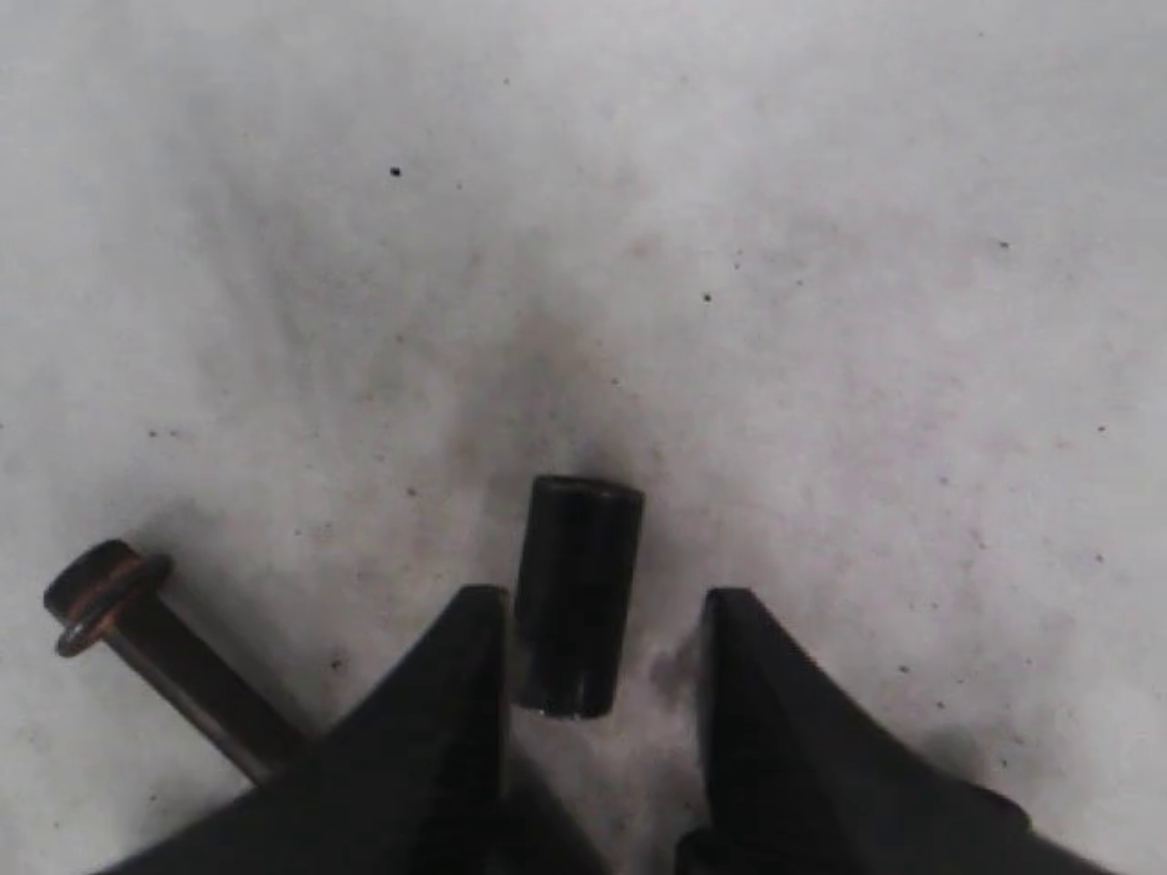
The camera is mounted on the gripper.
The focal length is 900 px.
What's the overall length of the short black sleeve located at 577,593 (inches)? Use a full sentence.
The maximum extent of the short black sleeve located at 577,593 is roughly 1.4 inches.

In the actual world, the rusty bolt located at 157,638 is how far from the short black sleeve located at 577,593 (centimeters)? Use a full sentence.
The rusty bolt located at 157,638 and the short black sleeve located at 577,593 sit about 6.7 centimeters from each other.

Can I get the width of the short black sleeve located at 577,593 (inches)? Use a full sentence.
From the image, the width of the short black sleeve located at 577,593 is estimated at 0.7 inches.

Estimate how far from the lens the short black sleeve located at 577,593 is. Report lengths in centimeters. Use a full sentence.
The range from the camera to the short black sleeve located at 577,593 is 13.1 centimeters.

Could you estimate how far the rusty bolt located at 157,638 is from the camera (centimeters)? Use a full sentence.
Looking through the camera, the rusty bolt located at 157,638 is about 14.1 centimeters away.

